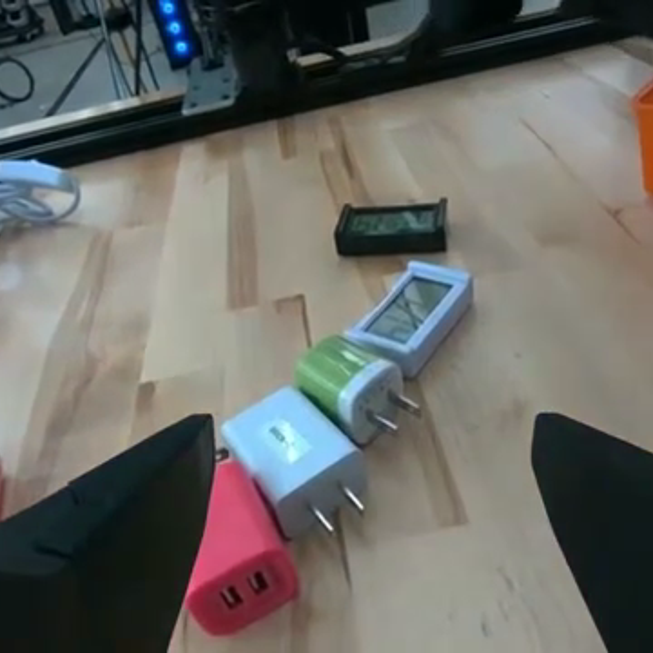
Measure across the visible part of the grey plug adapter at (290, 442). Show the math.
Actual span ~ 5.1 cm
Edge pixels: (263, 400), (334, 512)
Span in pixels = sqrt((334 - 263)**2 + (512 - 400)**2) = 133 px
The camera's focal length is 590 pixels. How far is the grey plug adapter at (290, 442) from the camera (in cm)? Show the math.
Depth = focal length * actual span / span in pixels = 590 * 5.1 / 133 = 22.6 cm
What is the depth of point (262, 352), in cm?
29.0
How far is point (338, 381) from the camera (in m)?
0.23
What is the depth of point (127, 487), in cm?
7.4
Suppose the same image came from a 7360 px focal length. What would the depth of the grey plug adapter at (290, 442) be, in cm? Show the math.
Depth = focal length * actual span / span in pixels = 7360 * 5.1 / 133 = 282.2 cm
